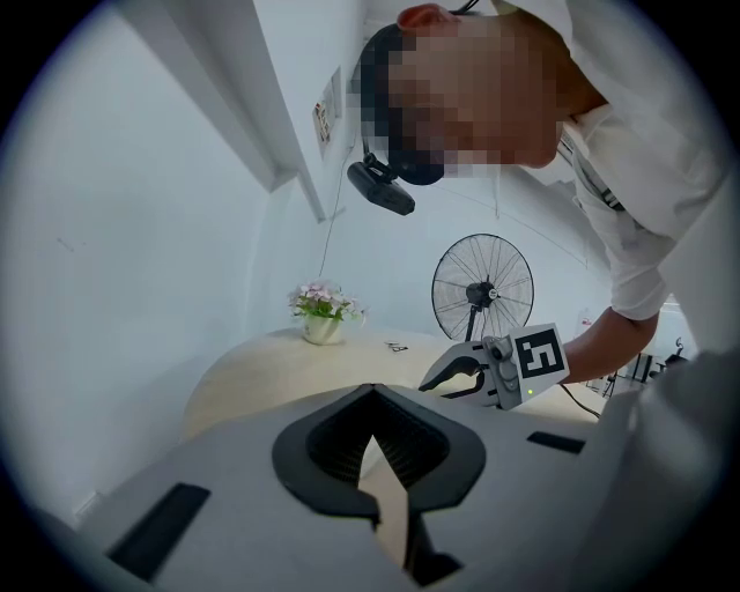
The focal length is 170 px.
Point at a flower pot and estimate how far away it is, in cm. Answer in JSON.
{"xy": [319, 332], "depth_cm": 47.0}
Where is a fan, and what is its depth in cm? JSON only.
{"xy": [481, 287], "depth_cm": 104.7}
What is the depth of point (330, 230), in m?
1.479
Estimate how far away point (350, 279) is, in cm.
151.8
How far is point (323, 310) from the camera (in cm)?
47.4
